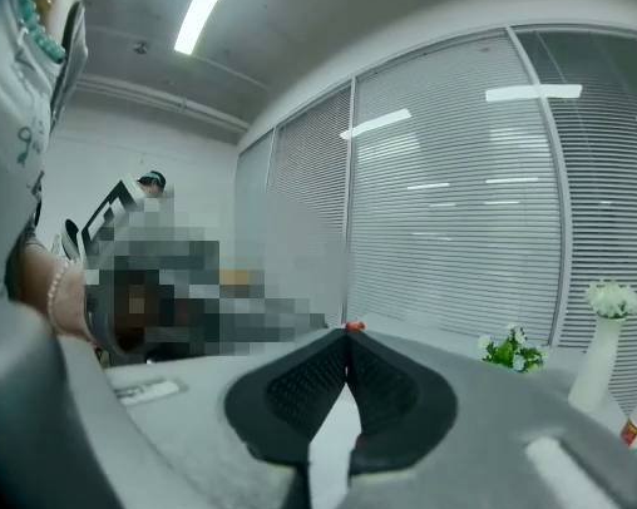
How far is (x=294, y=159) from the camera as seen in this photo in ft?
5.261

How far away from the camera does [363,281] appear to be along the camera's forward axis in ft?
3.566

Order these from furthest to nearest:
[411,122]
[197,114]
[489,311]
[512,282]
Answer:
1. [197,114]
2. [411,122]
3. [489,311]
4. [512,282]

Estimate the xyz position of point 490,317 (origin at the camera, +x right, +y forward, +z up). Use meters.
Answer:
(0.719, 0.597, -0.297)

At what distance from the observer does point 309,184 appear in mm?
1434

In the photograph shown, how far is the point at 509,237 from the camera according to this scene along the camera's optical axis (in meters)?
0.539

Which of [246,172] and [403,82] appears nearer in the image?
[403,82]

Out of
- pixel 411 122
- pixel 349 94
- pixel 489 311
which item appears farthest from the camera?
pixel 349 94

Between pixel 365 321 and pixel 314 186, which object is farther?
pixel 314 186

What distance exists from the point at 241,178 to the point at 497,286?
2.953 metres

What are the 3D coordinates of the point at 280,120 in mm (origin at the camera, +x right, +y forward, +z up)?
(-462, 1773, 1435)

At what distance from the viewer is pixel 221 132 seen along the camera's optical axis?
8.599ft

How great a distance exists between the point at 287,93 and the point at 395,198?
6.372ft

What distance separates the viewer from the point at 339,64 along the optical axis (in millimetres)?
1191

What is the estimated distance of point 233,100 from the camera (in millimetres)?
2515

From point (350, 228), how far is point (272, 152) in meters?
1.388

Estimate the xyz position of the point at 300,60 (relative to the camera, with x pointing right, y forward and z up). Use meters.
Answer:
(-0.321, 1.631, 2.320)

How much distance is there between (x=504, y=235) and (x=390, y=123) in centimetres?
88.3

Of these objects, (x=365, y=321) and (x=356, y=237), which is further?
(x=356, y=237)

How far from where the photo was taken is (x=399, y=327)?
81.8 centimetres

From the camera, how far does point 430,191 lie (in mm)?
784

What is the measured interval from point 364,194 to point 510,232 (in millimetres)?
796

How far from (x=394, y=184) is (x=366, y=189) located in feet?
0.597
